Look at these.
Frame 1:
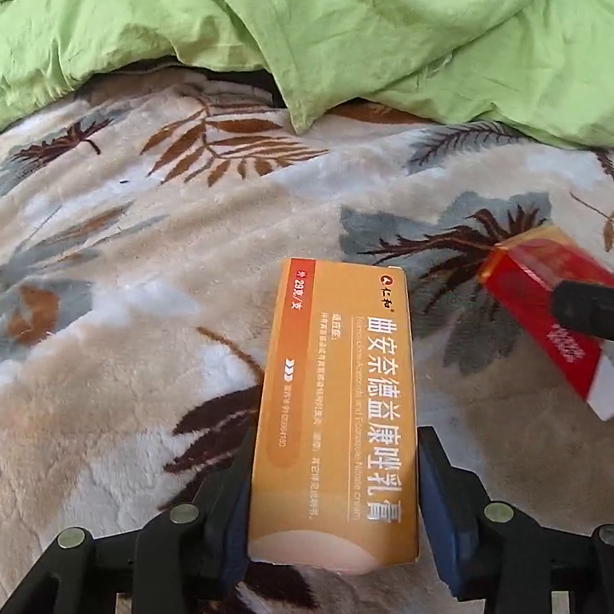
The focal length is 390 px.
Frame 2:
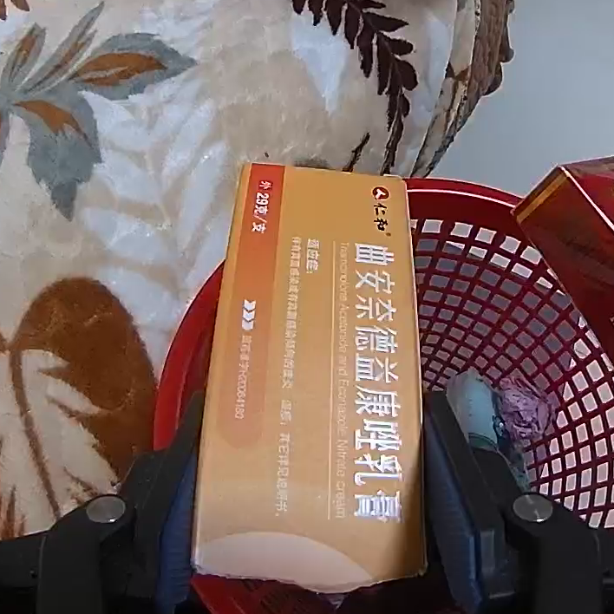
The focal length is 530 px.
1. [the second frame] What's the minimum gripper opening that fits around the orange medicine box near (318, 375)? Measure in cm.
4.4
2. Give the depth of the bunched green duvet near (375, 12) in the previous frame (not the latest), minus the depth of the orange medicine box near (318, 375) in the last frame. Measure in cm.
12.5
